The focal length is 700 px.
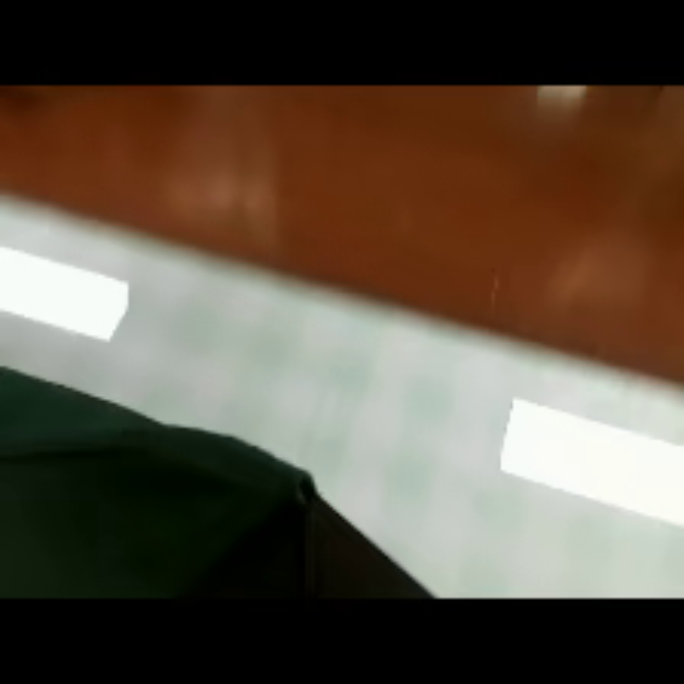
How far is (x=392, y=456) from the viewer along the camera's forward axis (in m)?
0.617

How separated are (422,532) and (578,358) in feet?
0.802

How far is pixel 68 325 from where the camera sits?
68.0cm

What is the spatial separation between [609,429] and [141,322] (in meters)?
0.447

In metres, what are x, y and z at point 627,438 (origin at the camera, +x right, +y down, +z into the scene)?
(0.296, 0.052, 0.629)

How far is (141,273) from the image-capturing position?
712 millimetres

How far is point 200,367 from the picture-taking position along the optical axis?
2.156 feet

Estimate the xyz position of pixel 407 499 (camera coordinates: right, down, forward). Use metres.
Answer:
(0.094, 0.102, 0.597)

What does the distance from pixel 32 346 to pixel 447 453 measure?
0.400 m

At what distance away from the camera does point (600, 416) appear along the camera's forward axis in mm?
640

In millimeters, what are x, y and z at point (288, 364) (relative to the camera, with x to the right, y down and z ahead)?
(-8, -14, 662)

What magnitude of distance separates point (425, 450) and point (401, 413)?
0.041 metres

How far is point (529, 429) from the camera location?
2.076 feet

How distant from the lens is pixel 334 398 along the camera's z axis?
645mm

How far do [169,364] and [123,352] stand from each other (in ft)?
0.151

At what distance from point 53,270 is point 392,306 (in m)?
0.349

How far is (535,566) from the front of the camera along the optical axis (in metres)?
0.571

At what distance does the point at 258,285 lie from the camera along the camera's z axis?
713mm
